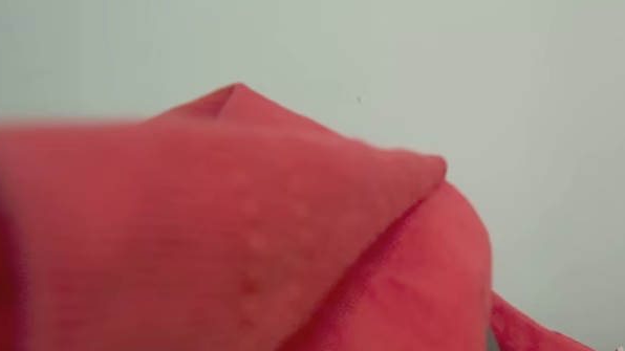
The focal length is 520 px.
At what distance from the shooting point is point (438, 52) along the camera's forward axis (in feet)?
2.158

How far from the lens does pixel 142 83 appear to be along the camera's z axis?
2.231 ft

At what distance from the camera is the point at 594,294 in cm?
70.3

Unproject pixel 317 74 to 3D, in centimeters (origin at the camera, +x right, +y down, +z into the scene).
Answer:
(0.7, -12.2, 67.0)

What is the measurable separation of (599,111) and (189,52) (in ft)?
1.741

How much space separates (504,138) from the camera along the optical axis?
26.43 inches

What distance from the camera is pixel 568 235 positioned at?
0.688 metres

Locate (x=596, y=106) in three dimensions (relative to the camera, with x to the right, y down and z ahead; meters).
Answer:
(0.383, -0.101, 0.656)

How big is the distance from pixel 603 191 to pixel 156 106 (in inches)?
23.67

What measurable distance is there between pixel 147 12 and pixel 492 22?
0.407m

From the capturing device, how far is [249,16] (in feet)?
2.174

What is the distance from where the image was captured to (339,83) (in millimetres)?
670

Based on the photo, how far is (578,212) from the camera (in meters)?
0.682

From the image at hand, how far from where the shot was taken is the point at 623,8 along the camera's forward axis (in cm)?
63.3

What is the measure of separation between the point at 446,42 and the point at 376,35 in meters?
0.087

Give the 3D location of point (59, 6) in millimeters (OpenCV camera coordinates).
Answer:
(-274, -183, 670)
